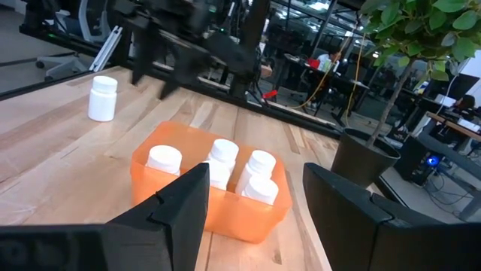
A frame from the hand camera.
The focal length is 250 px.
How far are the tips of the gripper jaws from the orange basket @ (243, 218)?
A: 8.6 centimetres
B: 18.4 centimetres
B

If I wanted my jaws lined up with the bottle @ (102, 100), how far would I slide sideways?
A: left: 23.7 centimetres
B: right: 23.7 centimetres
A

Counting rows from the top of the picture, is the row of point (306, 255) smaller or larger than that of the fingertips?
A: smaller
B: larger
B

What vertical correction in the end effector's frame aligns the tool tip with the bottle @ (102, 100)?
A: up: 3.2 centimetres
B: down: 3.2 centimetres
B

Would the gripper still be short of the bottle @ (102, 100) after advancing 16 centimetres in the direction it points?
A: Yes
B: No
A

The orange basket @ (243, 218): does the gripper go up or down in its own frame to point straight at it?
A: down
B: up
A

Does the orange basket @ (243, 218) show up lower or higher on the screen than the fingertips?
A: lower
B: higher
A

